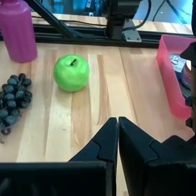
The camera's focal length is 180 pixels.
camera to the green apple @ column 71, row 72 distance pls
~36.9 cm
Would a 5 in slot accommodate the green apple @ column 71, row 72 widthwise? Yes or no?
yes
